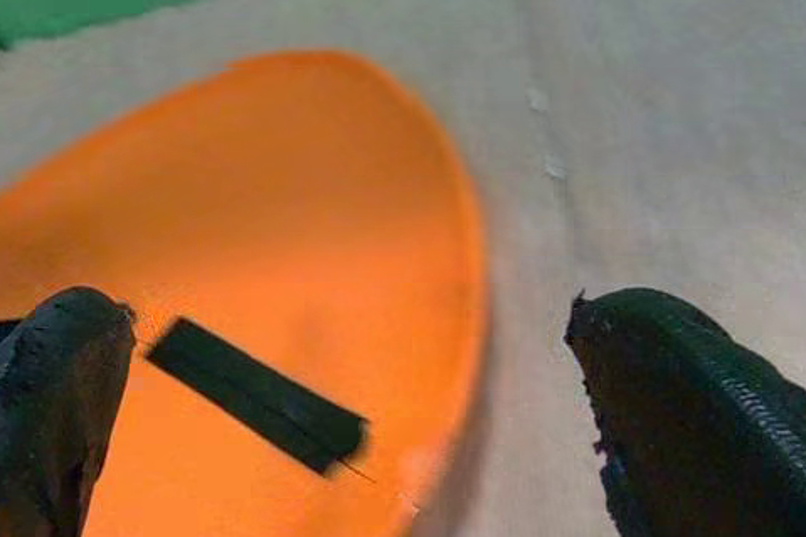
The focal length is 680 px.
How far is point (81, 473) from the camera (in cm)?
8.0
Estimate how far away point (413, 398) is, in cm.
17.5
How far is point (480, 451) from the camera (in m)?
0.17
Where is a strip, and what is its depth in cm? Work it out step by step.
Pixel: (259, 394)
Endpoints: (242, 422), (272, 369)
Span in pixels = √((272 - 242)² + (422 - 369)²) = 61 px
Actual span ≈ 1.7 cm
Depth = focal length · actual span / span in pixels = 680 · 1.7 / 61 = 19.0 cm
